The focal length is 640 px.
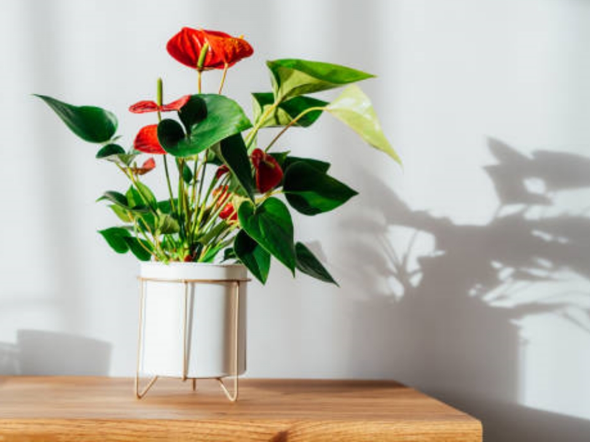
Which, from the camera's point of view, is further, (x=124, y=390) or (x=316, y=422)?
(x=124, y=390)

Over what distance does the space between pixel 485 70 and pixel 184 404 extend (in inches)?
32.9

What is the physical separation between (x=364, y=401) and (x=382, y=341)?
0.30 meters

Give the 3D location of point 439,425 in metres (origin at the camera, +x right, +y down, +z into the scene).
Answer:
(0.17, 0.24, 0.75)

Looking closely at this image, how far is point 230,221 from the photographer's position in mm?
909

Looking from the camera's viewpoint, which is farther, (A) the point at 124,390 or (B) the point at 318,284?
(B) the point at 318,284

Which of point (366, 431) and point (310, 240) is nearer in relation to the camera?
point (366, 431)

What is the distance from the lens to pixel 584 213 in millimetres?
1235

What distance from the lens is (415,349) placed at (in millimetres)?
1207

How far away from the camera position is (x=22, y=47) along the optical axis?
1.20m

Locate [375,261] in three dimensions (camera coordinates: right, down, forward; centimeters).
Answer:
(15, 8, 121)

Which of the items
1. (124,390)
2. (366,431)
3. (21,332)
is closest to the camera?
(366,431)

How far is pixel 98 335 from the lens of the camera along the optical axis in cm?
118

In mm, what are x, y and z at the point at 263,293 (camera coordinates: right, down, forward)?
(-58, 134, 1194)

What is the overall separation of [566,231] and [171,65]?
821mm

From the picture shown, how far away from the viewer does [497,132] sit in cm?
123

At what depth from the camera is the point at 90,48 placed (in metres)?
1.20

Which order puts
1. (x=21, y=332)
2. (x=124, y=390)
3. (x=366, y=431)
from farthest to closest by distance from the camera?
(x=21, y=332)
(x=124, y=390)
(x=366, y=431)

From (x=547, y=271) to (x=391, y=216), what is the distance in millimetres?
323

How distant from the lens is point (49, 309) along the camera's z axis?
1178mm

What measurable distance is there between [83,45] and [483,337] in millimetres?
928

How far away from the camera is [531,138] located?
48.7 inches

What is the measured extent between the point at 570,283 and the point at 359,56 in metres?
0.60
